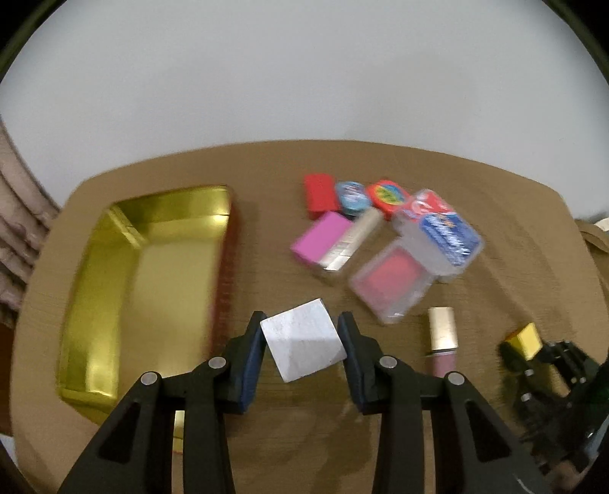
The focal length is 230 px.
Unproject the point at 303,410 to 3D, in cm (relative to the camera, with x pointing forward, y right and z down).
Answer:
(16.1, -0.1, 12.4)

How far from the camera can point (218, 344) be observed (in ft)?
0.583

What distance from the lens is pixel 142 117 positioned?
10.91 inches

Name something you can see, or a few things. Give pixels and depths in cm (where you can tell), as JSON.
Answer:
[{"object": "gold-lined toffee tin", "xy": [140, 274], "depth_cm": 22.9}, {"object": "pink block", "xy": [319, 237], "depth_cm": 23.6}, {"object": "white cube", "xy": [302, 349], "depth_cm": 10.4}, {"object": "blue-labelled clear box", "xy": [445, 231]}, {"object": "red insert", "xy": [389, 283]}, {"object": "gold-capped lip gloss", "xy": [441, 338]}]

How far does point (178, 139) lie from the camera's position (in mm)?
333

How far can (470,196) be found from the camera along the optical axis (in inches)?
11.16

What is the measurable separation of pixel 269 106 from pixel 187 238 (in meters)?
0.232

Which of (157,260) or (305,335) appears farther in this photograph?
(157,260)

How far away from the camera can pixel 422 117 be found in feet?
0.999

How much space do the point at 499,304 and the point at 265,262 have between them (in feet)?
0.875

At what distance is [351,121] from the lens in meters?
0.325

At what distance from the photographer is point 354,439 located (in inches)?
5.74

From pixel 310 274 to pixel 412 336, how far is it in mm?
114

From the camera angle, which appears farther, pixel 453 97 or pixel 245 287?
pixel 453 97

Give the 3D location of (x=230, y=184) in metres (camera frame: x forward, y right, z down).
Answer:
(0.294, -0.100, -0.096)

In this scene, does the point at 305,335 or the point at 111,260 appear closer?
the point at 305,335

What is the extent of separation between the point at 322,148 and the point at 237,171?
5.26 inches

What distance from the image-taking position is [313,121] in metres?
0.328
